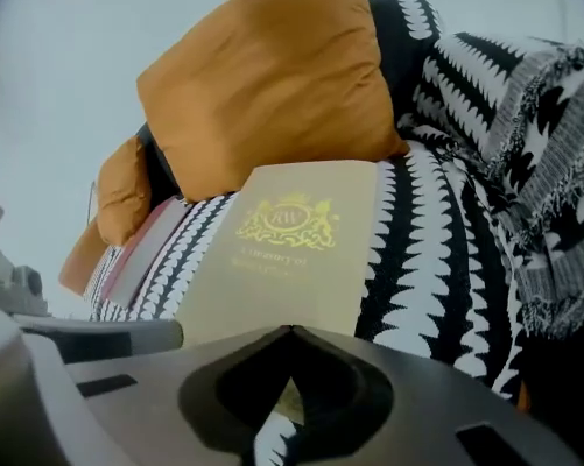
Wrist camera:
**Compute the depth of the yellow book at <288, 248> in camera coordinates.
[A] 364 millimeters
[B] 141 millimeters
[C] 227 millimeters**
[B]

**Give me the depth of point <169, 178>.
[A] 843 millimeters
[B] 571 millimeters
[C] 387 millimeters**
[B]

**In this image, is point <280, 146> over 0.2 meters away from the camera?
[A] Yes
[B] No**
[A]

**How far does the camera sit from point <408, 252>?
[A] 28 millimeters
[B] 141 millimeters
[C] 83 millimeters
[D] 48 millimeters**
[B]

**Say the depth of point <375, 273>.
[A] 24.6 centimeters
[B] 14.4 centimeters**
[B]

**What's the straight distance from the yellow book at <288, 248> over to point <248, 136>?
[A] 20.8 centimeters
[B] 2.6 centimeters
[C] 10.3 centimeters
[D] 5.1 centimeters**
[A]

